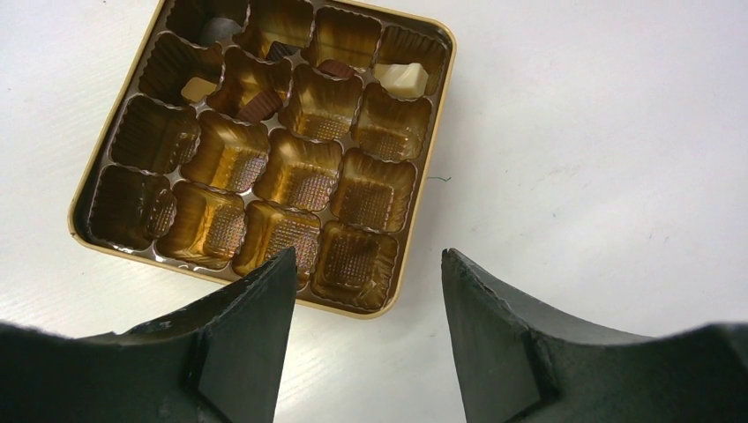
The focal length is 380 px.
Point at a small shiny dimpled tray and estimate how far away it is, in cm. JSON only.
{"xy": [292, 105], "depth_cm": 23.1}
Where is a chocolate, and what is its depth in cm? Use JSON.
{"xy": [260, 107], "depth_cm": 23.9}
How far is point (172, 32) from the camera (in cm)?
22.6
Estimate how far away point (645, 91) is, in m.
0.286
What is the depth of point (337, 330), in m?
0.246
